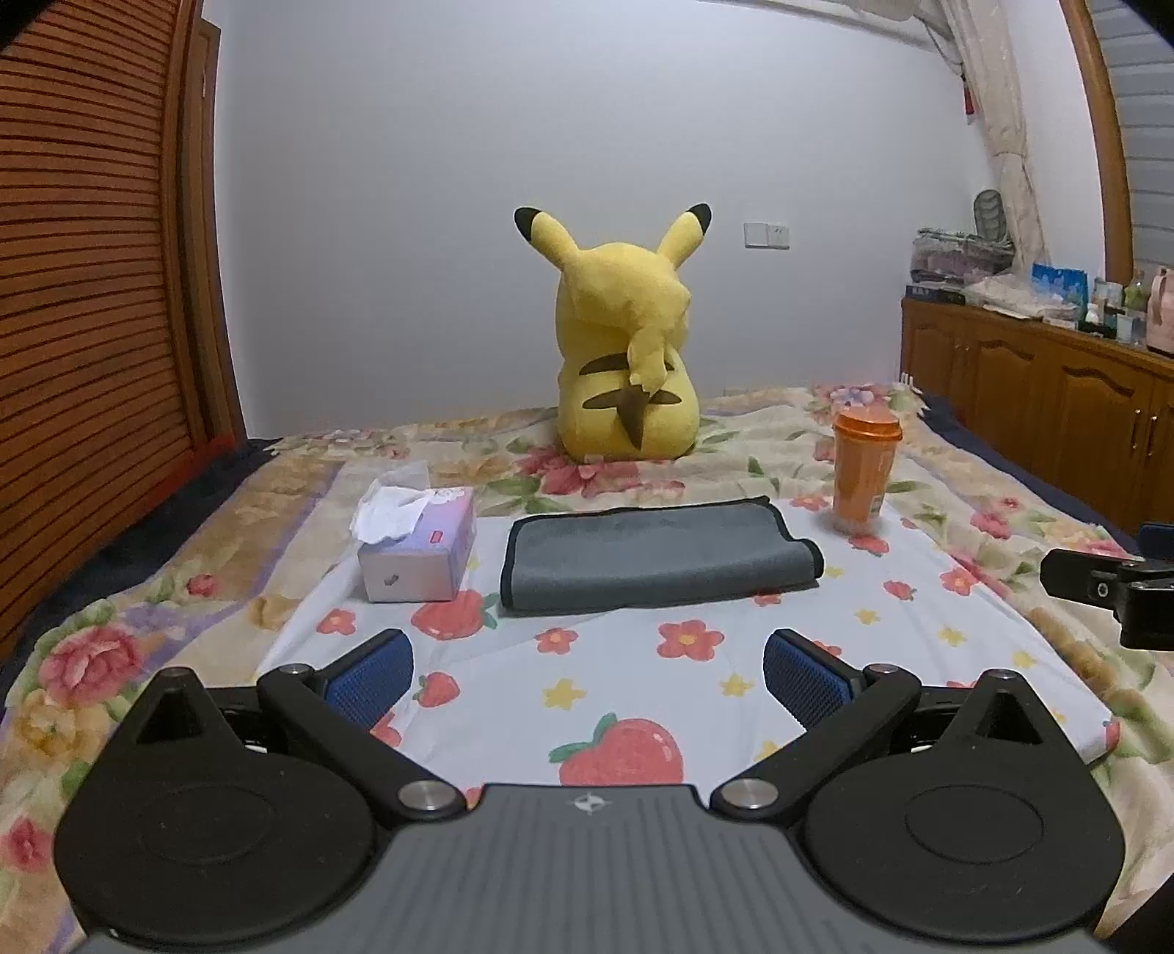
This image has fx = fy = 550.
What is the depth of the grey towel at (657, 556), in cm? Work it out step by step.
Real size: about 29.7 cm
Opposite edges: (502, 569), (815, 544)
Size in the image = sqrt((815 - 502)^2 + (569 - 544)^2) = 314 px
Depth = focal length * real size / size in the image = 550 * 29.7 / 314 = 52.0 cm
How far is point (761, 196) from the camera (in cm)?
161.6
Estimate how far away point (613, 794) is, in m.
0.061
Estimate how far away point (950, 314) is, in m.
1.501
